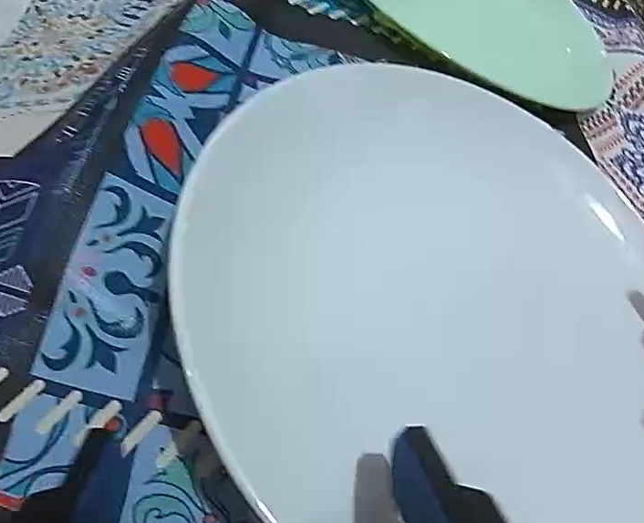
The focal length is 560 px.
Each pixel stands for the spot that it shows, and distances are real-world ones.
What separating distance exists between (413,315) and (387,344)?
0.014 meters

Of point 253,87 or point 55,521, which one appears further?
point 253,87

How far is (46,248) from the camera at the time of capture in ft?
0.447

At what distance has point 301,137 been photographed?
16.1 cm

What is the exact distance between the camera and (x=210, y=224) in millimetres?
134

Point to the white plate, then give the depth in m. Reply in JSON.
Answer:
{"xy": [431, 302], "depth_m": 0.158}

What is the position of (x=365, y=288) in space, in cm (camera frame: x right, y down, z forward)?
(1.2, 0.7, 15.1)

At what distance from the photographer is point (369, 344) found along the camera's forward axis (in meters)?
0.141

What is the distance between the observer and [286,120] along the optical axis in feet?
0.526

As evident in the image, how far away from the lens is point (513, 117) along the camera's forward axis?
203mm

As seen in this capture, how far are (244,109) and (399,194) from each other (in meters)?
0.054

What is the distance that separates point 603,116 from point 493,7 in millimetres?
90

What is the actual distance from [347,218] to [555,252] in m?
0.081

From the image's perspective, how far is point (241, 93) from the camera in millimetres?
195

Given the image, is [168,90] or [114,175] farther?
[168,90]

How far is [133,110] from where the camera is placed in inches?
6.47

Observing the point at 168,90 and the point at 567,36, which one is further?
the point at 567,36

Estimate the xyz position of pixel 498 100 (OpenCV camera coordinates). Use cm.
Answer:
(6.9, -6.2, 20.3)
